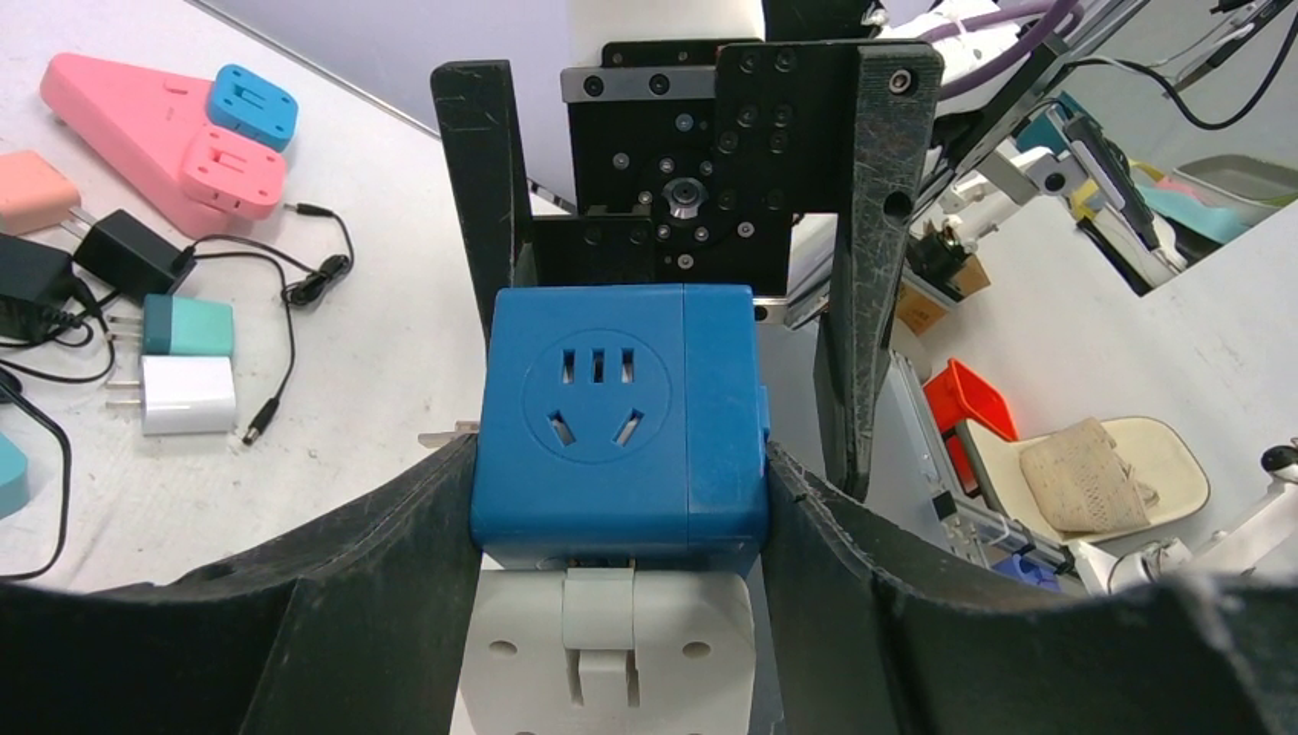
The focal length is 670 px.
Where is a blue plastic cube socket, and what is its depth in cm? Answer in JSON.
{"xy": [619, 475], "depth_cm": 12.8}
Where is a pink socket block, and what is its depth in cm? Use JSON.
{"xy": [132, 107], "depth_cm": 43.4}
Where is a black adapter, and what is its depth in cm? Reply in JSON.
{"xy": [39, 284], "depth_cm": 34.3}
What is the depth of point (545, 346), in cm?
14.2
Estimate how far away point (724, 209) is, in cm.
21.1
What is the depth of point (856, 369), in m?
0.174
